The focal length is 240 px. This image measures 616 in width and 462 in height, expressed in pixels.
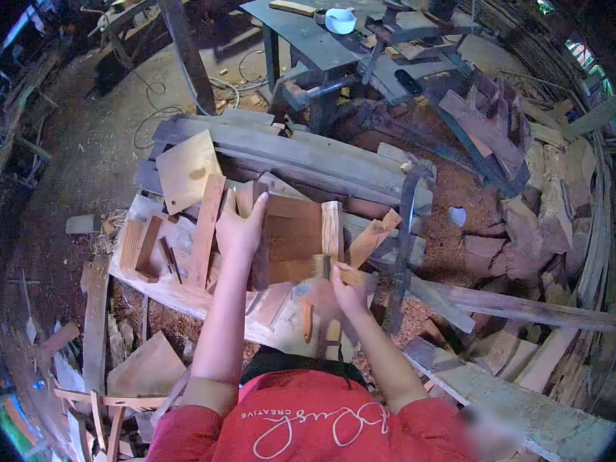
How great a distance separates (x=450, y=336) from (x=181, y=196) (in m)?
1.492

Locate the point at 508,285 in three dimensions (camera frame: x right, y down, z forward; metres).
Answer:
(1.293, 0.344, 1.084)

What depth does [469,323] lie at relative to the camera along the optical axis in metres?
0.647

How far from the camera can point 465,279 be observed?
1.225 meters

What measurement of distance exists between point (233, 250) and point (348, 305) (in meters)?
0.240

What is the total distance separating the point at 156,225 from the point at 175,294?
22.0 cm

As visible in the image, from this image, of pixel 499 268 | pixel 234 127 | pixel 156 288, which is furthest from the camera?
pixel 499 268

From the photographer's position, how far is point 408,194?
60.4cm

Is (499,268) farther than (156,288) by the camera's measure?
Yes

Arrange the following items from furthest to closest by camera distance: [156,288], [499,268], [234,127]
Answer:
1. [499,268]
2. [234,127]
3. [156,288]

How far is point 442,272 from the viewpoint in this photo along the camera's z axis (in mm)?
1275

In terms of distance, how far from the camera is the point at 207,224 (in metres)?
0.589

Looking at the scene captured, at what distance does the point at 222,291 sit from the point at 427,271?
4.343 ft

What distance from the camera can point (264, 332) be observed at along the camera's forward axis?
60.5 cm

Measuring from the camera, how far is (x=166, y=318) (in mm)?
1192

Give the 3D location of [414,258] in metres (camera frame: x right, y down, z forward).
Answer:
(0.309, 0.079, 0.632)

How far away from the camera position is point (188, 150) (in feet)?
1.999

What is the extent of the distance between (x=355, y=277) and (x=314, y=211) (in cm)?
21.8

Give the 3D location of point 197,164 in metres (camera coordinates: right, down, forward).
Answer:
(-0.311, -0.189, 0.599)

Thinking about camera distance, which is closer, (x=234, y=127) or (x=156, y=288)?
(x=156, y=288)

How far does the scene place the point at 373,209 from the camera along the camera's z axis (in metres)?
0.745

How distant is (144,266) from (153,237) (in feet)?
0.320
